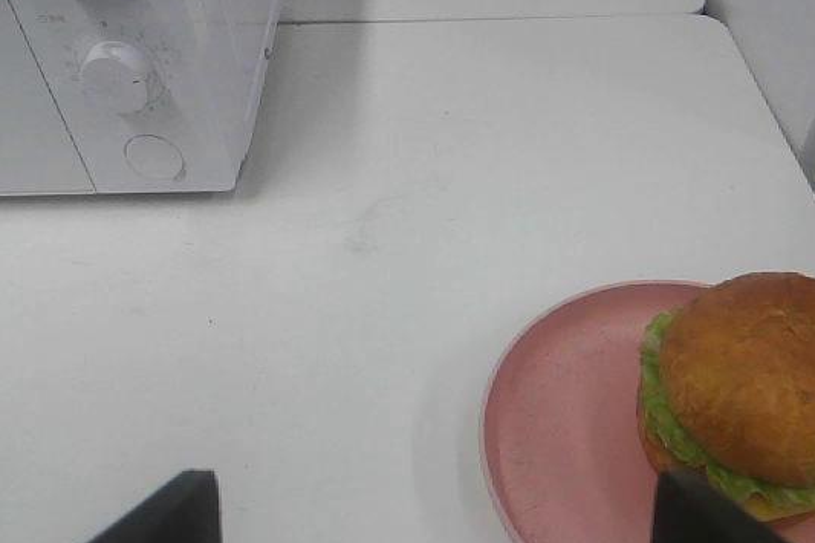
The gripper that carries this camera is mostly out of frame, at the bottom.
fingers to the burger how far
0.237 metres
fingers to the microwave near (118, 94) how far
0.397 metres
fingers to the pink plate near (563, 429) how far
0.288 metres
